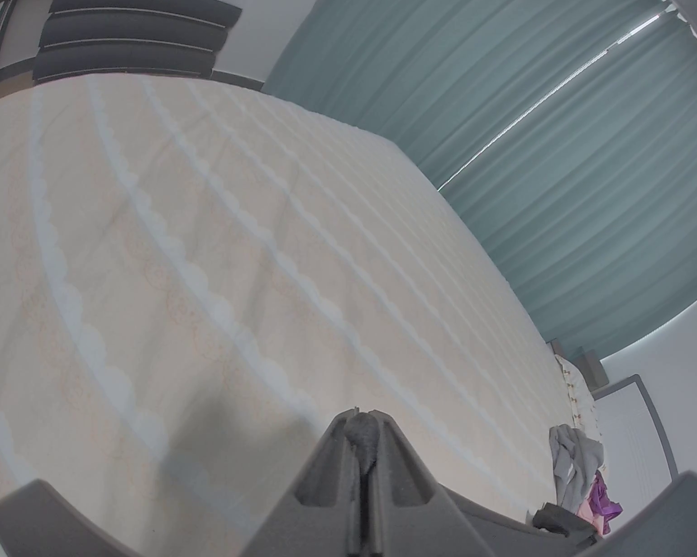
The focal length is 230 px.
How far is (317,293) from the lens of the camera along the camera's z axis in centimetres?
21.2

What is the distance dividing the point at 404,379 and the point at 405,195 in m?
0.500

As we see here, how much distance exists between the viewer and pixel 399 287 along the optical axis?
1.004 ft

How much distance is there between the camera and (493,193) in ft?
3.883

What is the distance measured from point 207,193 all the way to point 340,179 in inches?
9.49

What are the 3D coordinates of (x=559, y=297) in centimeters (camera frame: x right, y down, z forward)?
(137.1, 10.2, 116.8)

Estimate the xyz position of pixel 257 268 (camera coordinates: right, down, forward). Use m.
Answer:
(-0.075, -0.009, 0.187)

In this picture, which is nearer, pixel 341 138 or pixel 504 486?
pixel 504 486

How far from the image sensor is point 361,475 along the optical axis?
58mm

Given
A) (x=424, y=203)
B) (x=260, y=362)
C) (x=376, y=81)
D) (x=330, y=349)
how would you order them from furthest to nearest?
(x=376, y=81) → (x=424, y=203) → (x=330, y=349) → (x=260, y=362)

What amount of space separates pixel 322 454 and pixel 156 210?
20.4cm

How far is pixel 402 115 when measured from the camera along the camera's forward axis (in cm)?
128.1

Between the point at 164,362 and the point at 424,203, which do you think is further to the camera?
the point at 424,203

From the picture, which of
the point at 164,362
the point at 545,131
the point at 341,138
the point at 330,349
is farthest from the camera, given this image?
the point at 545,131

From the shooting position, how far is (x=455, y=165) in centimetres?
123.5

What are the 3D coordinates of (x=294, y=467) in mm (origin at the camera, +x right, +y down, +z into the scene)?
(-36, 117, 117)

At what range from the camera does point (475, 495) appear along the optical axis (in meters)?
0.173

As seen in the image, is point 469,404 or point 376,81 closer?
point 469,404

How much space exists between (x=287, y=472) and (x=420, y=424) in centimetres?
13.8

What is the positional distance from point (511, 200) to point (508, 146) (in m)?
0.312

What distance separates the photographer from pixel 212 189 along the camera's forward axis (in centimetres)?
20.3

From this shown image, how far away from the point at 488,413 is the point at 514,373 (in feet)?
0.764

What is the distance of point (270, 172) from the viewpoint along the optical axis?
0.276 meters
